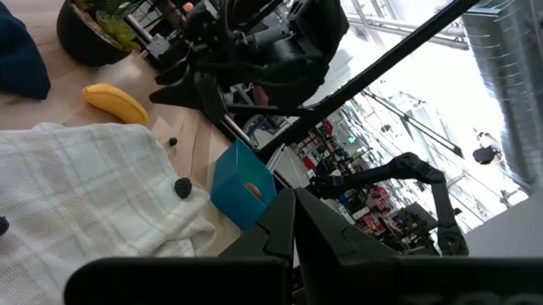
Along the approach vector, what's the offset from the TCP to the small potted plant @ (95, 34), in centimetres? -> The fingertips would draw even with the small potted plant @ (95, 34) after a forward move of 33.1 centimetres.
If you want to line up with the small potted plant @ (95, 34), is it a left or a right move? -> In the photo, the small potted plant @ (95, 34) is found to the left of the gripper.
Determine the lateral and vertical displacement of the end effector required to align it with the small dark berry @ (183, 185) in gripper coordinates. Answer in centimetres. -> The sideways and vertical offset from the gripper's axis to the small dark berry @ (183, 185) is 13.1 centimetres left and 10.8 centimetres down.
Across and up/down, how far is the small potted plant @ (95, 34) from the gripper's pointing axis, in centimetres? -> The sideways and vertical offset from the gripper's axis to the small potted plant @ (95, 34) is 26.7 centimetres left and 8.6 centimetres up.
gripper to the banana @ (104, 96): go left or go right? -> Compared with the jaws, the banana @ (104, 96) is off to the left.
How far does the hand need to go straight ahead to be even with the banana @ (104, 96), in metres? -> Looking down the gripper's axis, the fingertips are behind the banana @ (104, 96) by 0.282 metres.
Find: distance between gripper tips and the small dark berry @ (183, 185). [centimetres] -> Distance from the claw tips to the small dark berry @ (183, 185) is estimated at 29.0 centimetres.
